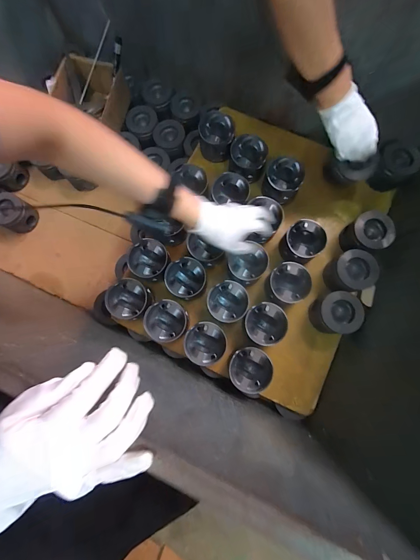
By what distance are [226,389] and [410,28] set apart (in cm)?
74.4

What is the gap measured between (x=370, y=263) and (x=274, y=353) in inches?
11.07

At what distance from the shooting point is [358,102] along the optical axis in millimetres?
474

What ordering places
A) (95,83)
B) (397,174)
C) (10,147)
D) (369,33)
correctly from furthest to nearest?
(95,83)
(397,174)
(369,33)
(10,147)

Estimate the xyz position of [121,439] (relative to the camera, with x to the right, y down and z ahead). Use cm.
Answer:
(-7.5, 13.6, 22.1)

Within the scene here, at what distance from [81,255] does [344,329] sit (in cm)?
69.5

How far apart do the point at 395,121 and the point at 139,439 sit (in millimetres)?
749

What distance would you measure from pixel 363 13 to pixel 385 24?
0.143 ft

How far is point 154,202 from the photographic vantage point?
383mm

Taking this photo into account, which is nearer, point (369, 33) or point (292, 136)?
point (369, 33)

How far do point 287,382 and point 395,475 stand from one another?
0.233 meters

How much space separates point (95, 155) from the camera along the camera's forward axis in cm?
31.5

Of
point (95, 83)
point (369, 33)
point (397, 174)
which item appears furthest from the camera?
point (95, 83)

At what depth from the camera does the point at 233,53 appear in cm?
63.8

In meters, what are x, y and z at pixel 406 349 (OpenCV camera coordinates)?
(0.371, 0.131, 0.488)

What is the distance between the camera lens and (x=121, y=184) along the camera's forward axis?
0.356m

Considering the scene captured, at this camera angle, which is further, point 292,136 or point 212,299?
point 292,136

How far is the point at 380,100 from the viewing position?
539 mm

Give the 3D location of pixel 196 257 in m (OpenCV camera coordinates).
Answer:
(-0.030, -0.051, 0.578)

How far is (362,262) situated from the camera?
55.8cm

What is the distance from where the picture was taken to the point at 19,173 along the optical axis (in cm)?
71.1

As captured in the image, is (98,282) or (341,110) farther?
(98,282)

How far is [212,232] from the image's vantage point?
0.439m
